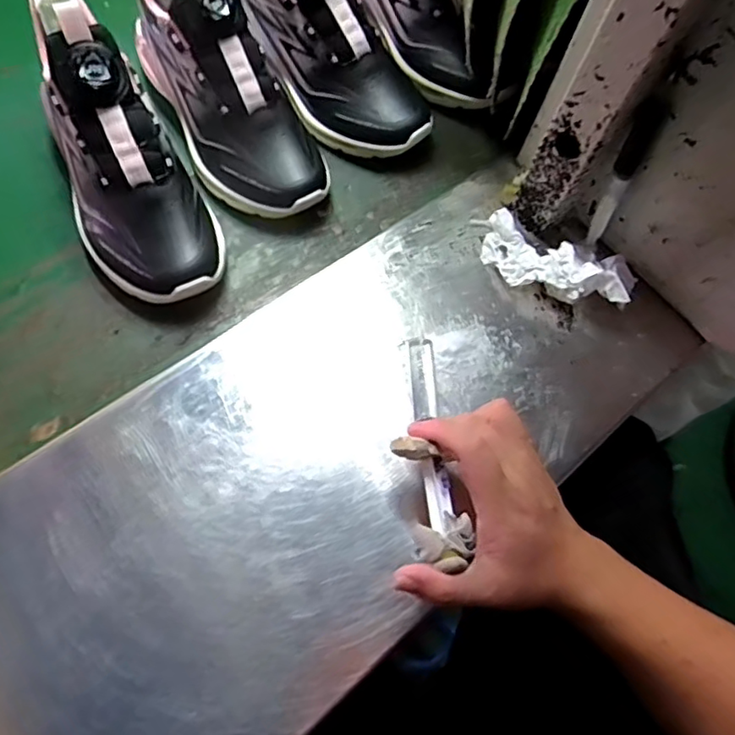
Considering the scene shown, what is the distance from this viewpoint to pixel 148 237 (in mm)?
445

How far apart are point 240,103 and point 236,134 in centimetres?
2.7

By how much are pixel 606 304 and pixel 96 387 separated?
0.389m

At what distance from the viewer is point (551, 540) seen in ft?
1.164

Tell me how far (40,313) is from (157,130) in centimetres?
16.4

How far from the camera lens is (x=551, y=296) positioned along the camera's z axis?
46.9cm

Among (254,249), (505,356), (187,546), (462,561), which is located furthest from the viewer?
(254,249)

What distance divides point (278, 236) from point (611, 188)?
268 mm

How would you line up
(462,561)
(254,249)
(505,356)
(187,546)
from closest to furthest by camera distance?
(462,561) → (187,546) → (505,356) → (254,249)

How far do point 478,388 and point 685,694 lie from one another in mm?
220

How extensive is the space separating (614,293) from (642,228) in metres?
0.056

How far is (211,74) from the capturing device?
458 mm

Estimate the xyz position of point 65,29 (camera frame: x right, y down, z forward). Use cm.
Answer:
(-19.9, -22.3, 39.4)

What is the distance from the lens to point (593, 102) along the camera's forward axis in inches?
14.59

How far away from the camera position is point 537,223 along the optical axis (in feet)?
1.579

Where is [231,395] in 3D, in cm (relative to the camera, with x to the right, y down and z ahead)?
(-9.4, 1.9, 42.8)

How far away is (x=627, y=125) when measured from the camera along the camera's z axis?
0.390 meters

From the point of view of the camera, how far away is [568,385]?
0.446 meters

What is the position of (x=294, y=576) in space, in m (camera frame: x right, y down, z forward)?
(-0.044, 0.128, 0.386)

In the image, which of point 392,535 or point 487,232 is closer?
point 392,535

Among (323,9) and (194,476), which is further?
(323,9)

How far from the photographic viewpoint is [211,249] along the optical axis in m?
0.465

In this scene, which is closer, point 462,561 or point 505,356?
point 462,561
